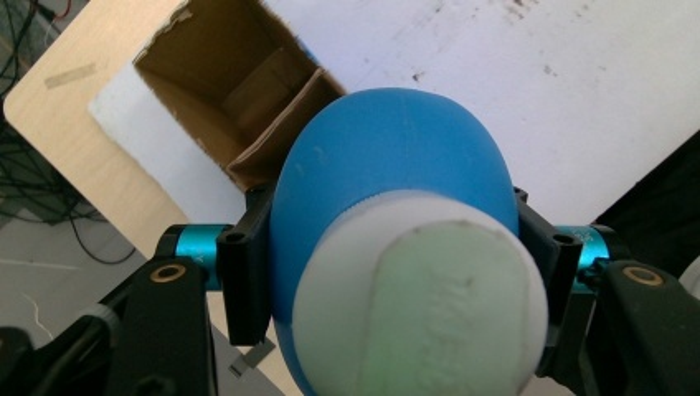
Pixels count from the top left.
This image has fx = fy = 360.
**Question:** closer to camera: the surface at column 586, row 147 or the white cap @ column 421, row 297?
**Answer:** The white cap @ column 421, row 297.

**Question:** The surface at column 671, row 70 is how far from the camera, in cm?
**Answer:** 39 cm.

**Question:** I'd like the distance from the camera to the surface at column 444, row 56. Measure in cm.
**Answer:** 40 cm.

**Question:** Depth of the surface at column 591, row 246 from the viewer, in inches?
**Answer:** 3 in.

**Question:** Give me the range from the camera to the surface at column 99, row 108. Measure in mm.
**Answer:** 416 mm.

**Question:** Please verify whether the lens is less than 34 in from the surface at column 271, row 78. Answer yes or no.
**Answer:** Yes.

